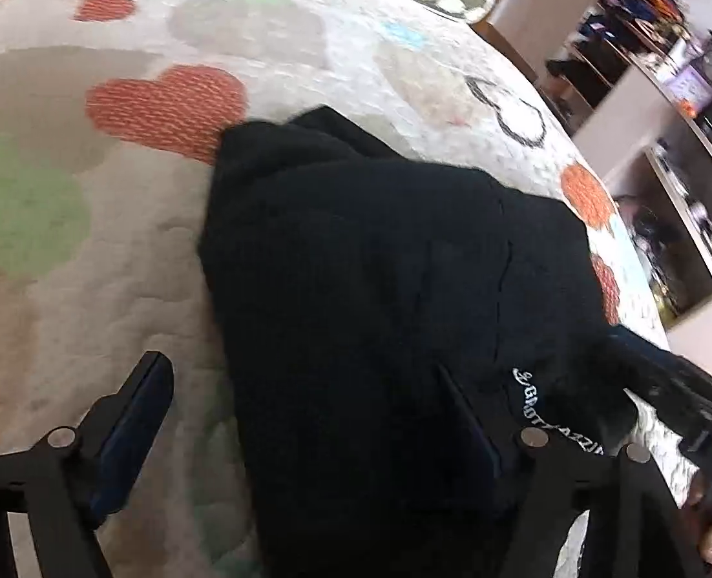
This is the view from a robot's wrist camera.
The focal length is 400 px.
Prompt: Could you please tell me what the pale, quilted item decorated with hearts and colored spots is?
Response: It looks like a quilted bedspread or similar cover.

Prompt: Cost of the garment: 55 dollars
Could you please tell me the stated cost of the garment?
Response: 55 dollars

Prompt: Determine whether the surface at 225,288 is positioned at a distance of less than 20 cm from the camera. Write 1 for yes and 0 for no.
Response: 1

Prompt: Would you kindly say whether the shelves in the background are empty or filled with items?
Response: Filled with items

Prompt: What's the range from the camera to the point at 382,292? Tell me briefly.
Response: 11.7 cm from the camera.

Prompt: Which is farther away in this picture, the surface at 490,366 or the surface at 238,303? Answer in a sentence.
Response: The surface at 490,366 is further.

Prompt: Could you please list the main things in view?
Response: A dark piece of clothing or fabric on a patterned quilted cover, black gripper parts, and cluttered shelves in the background.

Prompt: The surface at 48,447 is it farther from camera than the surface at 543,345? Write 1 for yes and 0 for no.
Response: 0

